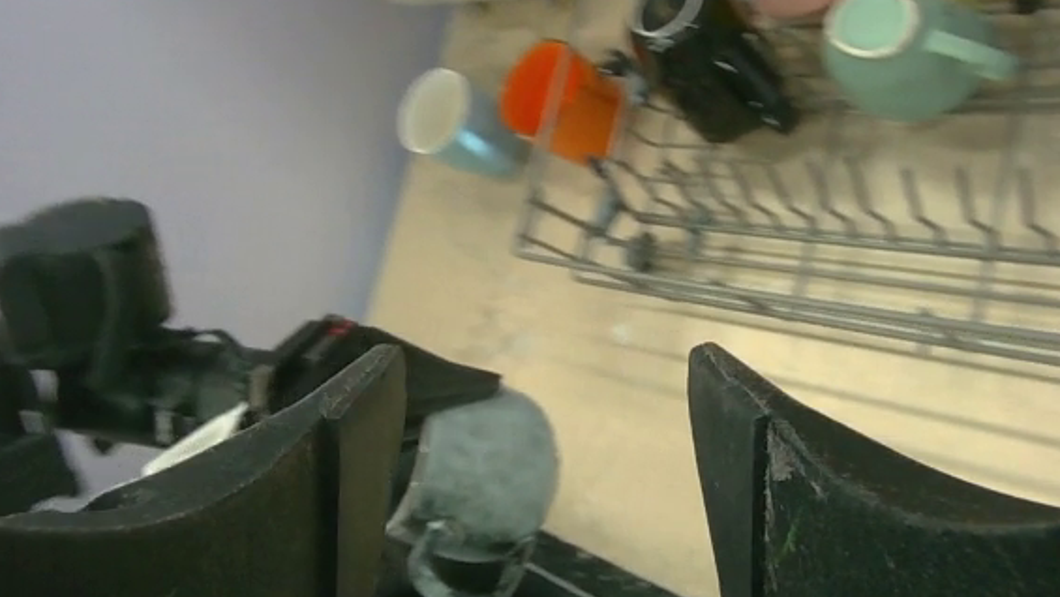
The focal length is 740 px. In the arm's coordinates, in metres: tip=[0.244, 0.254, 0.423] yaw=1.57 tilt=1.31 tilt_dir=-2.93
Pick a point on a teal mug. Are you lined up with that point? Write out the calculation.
Teal mug: at (910, 51)
Spot straight below the gripper: (964, 479)
Error right in the image ≈ 0.037 m, ignoring height (the point only appears left of the landing spot because of the viewpoint)
Error up in the image ≈ 0.220 m
Image right, in the arm's axes = (cos(yaw), sin(yaw)) = (cos(1.57), sin(1.57)) = (0.001, 1.000)
Image up, in the arm's axes = (-sin(yaw), cos(yaw)) = (-1.000, 0.001)
Move = error right · image right + error up · image up = 0.037 · (0.001, 1.000) + 0.220 · (-1.000, 0.001) = (-0.220, 0.037) m
Target = tip + move = (0.244, 0.254) + (-0.220, 0.037) = (0.024, 0.291) m
Length of the move = √((-0.220)² + 0.037²) = 0.223 m
Lined up (within 0.02 m)? 0.223 ≥ 0.02, so no
